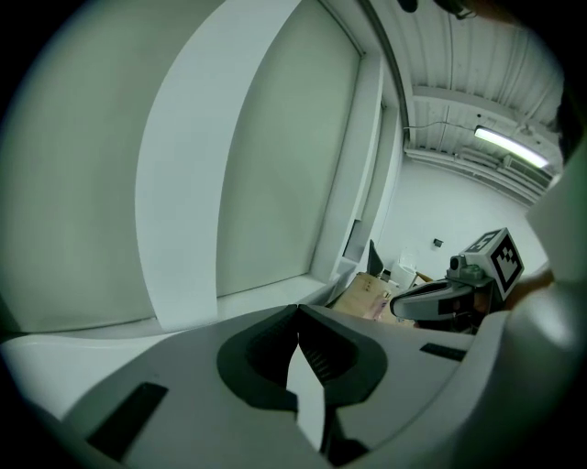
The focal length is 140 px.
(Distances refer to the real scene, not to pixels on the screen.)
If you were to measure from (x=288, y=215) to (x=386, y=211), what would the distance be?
201.4 cm

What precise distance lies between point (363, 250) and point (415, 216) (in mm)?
1694

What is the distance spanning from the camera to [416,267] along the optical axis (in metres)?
2.195

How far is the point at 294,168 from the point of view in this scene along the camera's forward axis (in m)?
0.675

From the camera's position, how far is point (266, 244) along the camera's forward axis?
0.724 metres

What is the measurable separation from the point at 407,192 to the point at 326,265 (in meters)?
2.598

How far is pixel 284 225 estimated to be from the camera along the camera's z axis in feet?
2.544

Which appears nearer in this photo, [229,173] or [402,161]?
[229,173]

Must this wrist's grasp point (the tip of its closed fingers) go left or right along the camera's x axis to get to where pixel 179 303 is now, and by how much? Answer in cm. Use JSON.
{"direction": "left", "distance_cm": 35.8}

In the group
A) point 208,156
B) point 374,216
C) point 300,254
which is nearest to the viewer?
point 208,156

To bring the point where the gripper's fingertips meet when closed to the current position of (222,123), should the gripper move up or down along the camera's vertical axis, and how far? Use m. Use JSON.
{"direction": "up", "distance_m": 0.327}

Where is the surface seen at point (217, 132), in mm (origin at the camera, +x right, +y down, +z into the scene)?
(-181, -249, 262)

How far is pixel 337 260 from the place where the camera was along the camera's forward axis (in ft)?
3.404

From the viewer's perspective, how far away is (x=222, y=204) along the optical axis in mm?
489

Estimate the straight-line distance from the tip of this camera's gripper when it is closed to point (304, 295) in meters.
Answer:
0.838

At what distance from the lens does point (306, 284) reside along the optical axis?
1.006m

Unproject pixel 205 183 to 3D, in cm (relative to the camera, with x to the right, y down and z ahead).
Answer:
(-21.3, -12.8, 29.3)

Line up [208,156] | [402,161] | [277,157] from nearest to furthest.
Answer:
[208,156]
[277,157]
[402,161]

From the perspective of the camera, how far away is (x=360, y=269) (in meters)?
1.826

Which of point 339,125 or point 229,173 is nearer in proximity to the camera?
point 229,173

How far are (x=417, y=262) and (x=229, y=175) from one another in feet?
10.816

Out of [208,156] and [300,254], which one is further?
[300,254]

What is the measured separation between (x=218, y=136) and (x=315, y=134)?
2.043 feet

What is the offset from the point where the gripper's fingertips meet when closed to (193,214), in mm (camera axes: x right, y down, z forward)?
(-255, -106, 186)

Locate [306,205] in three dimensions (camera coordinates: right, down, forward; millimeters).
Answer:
(83, -190, 847)

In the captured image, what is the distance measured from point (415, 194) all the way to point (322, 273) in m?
2.680

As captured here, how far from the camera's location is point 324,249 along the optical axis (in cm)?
106.1
